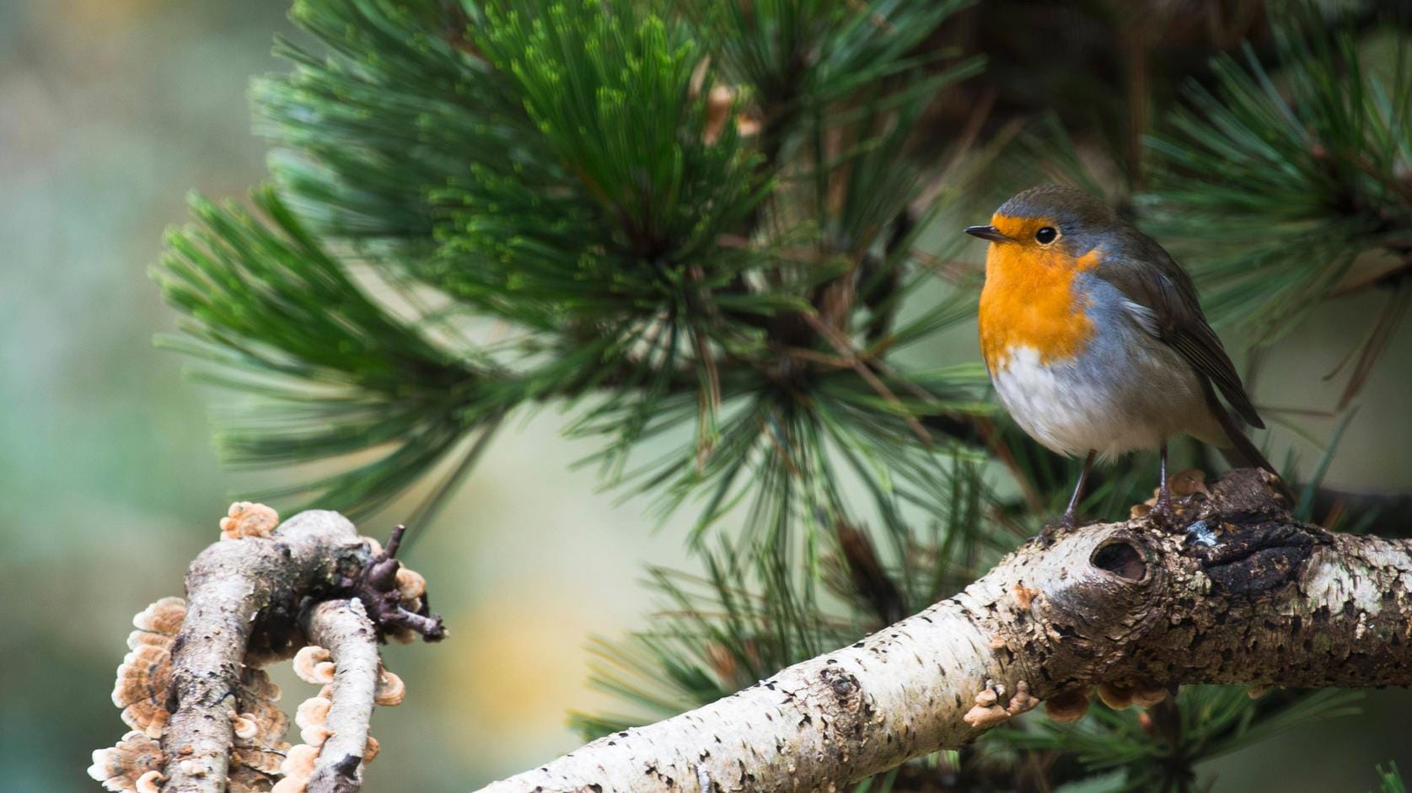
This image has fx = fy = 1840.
Q: 33 millimeters wide hole, the robin pass or not
A: No.
Q: How far back from the lens is the robin? Report lengths in millimetres. Roughly is fine. Number only.
A: 574
